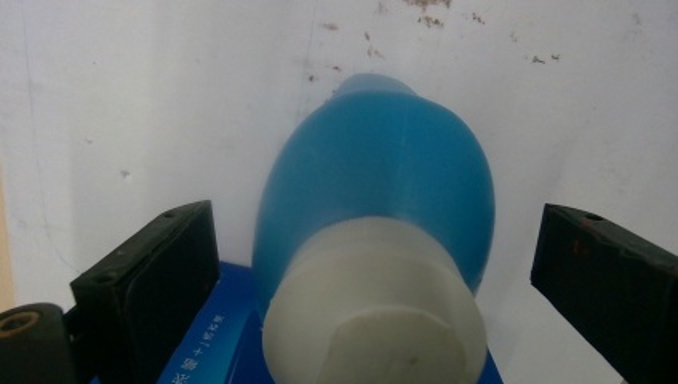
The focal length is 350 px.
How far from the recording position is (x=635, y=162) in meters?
0.228

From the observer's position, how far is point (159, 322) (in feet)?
0.224

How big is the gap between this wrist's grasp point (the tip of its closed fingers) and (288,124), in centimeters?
13.5

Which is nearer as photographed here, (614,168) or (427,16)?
(427,16)

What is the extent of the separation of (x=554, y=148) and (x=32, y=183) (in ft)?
1.222

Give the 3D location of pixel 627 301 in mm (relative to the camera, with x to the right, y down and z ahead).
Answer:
(56, 21, 67)

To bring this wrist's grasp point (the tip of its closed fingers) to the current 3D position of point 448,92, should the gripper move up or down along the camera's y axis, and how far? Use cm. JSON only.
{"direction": "up", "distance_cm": 7.1}

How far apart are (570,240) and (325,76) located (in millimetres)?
174

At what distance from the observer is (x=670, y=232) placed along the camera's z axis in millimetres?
242

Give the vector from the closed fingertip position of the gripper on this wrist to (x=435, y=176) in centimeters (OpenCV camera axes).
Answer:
(0.9, -1.0, -4.8)

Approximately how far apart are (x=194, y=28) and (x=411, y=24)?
0.134 m

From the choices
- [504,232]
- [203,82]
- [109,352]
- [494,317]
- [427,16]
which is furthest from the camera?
[494,317]

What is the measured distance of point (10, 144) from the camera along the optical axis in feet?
0.818

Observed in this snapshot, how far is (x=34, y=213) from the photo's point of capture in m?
0.267

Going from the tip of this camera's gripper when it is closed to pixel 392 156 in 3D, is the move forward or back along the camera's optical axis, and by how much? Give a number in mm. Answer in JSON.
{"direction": "back", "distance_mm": 48}

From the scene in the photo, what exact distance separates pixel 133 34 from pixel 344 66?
13.5 centimetres

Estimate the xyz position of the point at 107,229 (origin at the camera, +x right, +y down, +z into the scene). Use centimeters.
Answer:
(-17.9, 2.8, 26.6)

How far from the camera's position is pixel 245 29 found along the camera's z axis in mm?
213

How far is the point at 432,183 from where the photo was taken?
0.065m

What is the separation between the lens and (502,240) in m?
0.249

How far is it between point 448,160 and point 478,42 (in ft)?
0.570

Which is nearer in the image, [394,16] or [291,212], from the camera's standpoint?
[291,212]

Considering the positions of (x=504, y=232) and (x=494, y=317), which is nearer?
(x=504, y=232)

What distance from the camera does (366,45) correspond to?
0.696 feet

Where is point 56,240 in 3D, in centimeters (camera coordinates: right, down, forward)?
(-22.4, 3.8, 27.3)

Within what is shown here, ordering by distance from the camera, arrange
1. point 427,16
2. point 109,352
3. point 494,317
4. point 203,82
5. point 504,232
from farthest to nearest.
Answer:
point 494,317
point 504,232
point 203,82
point 427,16
point 109,352

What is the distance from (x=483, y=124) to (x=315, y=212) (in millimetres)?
191
